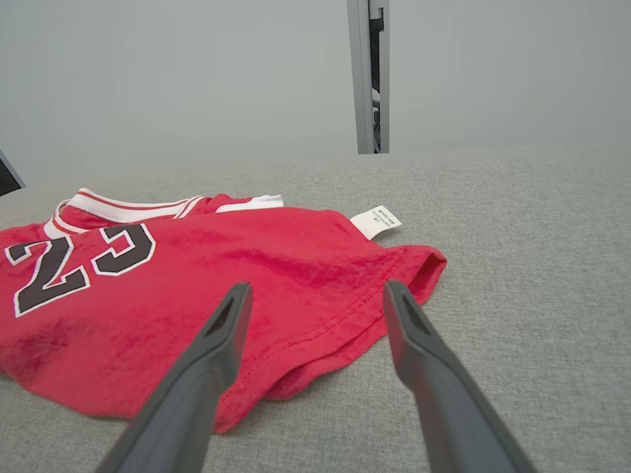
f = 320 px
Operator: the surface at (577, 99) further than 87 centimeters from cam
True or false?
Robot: false
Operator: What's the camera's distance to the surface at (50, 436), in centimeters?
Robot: The depth is 15.5 centimeters.
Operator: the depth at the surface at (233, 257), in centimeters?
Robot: Roughly 21.2 centimeters from the viewpoint.
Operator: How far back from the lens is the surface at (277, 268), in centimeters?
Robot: Looks like 20.5 centimeters.
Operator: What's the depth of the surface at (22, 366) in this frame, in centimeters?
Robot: 17.2 centimeters or so.
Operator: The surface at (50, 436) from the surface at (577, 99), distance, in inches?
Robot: Approximately 30.7 inches.
